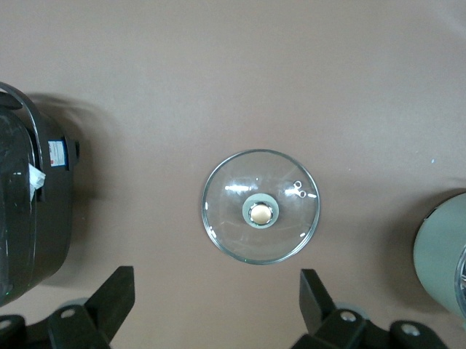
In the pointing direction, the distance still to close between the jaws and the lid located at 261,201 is 14.5 in.
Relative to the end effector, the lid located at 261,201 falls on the right.
